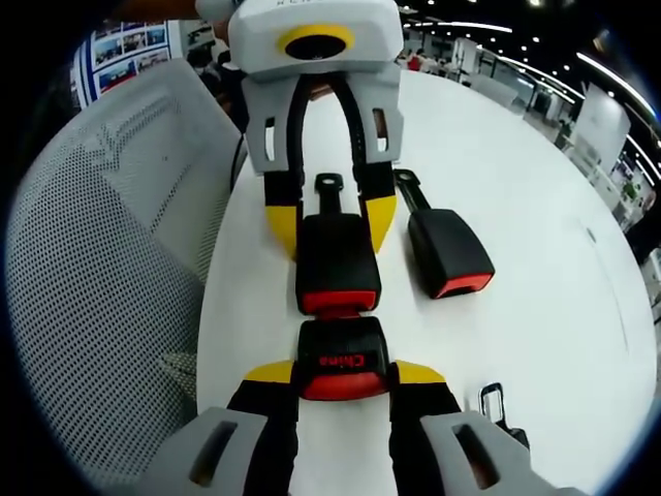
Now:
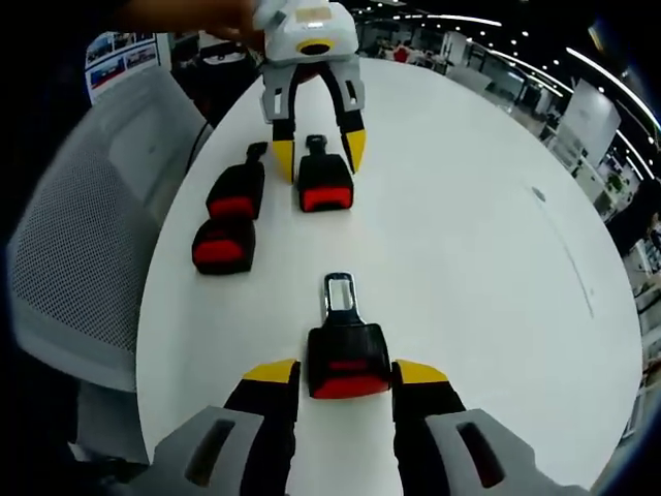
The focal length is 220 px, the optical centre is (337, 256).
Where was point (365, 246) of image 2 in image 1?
[491, 337]
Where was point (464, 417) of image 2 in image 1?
on the gripper
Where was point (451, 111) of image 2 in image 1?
[500, 136]
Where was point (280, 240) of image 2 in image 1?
[406, 341]
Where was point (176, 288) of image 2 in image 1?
hidden
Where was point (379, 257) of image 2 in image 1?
[503, 348]
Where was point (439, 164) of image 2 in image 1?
[521, 215]
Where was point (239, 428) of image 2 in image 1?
on the gripper
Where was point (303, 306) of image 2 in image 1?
hidden
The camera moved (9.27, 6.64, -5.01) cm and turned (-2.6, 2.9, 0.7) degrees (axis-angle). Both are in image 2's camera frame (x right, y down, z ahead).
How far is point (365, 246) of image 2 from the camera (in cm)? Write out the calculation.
Same point in image 1: (491, 337)
Lens distortion: too large to triangulate
Depth by eye ≈ 19.5 cm
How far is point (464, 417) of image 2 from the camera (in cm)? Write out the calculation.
Same point in image 1: it moves with the camera, so can't triangulate
Depth by eye ≈ 5.1 cm
